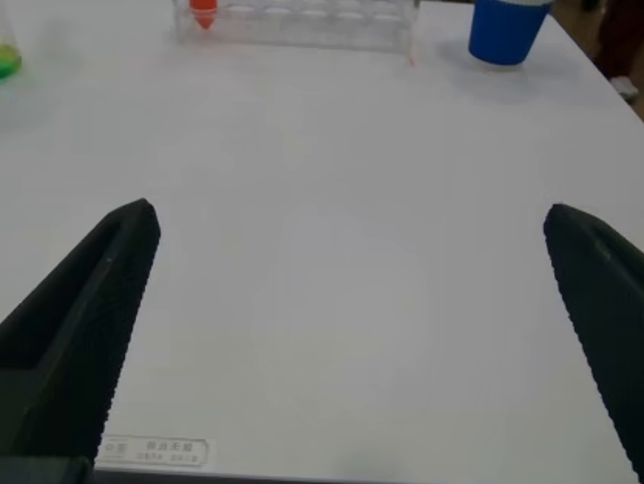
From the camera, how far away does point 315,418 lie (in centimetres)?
23.1

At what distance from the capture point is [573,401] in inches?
9.71

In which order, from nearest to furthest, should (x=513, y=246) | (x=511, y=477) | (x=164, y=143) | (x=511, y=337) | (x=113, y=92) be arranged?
(x=511, y=477), (x=511, y=337), (x=513, y=246), (x=164, y=143), (x=113, y=92)

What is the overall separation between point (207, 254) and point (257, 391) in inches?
3.81

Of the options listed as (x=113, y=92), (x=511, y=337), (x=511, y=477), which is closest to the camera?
(x=511, y=477)

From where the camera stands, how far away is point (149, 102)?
419 mm

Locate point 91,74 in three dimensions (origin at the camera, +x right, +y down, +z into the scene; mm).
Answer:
(-208, -151, 447)

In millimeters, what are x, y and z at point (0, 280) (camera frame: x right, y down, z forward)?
(-179, 22, 275)

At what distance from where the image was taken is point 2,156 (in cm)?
35.4

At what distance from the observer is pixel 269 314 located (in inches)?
10.69

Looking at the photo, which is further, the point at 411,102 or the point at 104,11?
the point at 104,11

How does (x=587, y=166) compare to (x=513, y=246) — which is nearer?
(x=513, y=246)

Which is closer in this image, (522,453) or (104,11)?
(522,453)

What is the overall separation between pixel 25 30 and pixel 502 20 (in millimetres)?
472

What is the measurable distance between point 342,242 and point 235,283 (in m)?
0.072

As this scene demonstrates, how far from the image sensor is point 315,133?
0.402 m

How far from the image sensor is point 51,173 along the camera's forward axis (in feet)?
1.131

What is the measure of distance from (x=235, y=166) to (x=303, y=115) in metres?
0.089

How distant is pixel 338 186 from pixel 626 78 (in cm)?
217.5

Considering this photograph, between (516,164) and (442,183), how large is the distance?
0.069 m

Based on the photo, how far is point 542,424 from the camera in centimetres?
23.7

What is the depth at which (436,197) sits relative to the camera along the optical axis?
353 mm

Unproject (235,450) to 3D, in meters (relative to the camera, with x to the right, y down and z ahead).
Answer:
(-0.038, 0.091, 0.218)
